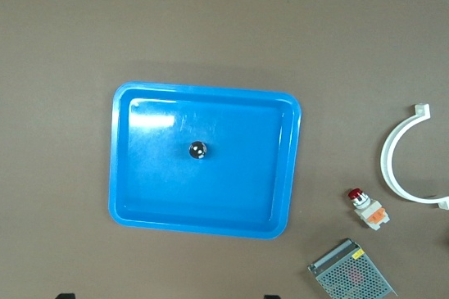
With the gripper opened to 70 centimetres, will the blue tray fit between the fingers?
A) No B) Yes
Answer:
B
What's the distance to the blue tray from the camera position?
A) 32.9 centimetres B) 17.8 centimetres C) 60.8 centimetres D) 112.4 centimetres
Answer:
C
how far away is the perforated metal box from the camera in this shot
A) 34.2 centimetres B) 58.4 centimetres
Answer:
B
